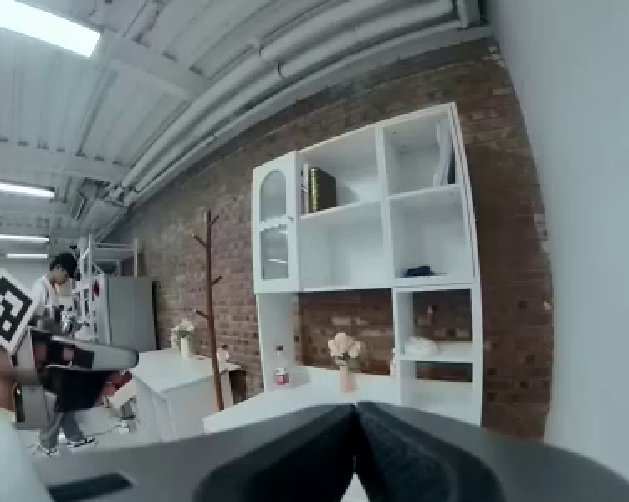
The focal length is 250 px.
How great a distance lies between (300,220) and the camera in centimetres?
115.0

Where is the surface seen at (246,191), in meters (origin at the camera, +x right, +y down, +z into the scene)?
(-0.514, -0.450, 1.912)

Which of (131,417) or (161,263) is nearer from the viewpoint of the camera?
(131,417)

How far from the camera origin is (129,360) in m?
0.253

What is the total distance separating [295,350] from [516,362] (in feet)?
3.940

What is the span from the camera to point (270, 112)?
6.117 feet

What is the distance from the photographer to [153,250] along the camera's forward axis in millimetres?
2987

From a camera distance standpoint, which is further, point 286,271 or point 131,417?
point 131,417

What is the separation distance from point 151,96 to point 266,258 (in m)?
2.071

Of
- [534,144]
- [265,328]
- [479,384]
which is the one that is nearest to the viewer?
[479,384]

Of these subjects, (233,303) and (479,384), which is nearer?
(479,384)

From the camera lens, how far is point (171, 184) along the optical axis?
2818mm

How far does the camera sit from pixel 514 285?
33.41 inches

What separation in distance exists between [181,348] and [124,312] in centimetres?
100.5

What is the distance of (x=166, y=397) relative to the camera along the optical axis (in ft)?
4.257

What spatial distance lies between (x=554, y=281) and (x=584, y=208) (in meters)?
0.399

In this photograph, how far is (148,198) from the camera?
129.72 inches

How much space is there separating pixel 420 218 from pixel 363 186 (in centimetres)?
33.5

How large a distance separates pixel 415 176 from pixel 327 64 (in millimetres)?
946

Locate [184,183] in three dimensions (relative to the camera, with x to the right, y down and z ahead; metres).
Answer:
(-1.385, -0.732, 2.600)

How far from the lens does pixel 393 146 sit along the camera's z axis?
1.043m

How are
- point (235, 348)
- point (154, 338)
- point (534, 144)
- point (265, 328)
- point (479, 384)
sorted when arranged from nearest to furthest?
1. point (479, 384)
2. point (534, 144)
3. point (265, 328)
4. point (235, 348)
5. point (154, 338)

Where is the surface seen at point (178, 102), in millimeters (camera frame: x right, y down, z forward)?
(-1212, -1301, 2001)
